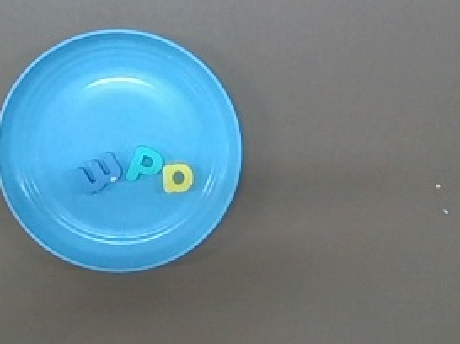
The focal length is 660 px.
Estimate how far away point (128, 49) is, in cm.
52.5
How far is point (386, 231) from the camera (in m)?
0.563
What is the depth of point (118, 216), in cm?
54.7
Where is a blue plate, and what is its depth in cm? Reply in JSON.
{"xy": [118, 130], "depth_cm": 54.1}
